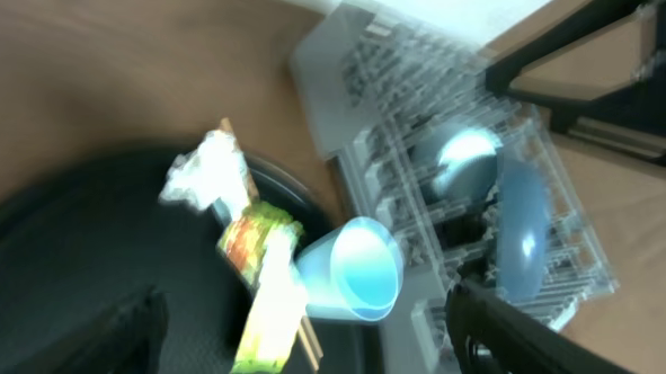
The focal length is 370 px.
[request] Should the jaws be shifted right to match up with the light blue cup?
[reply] yep
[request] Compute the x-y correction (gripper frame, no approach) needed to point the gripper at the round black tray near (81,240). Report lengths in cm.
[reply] left 16.2 cm; down 8.7 cm
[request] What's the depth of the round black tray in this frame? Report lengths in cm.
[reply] roughly 26.1 cm
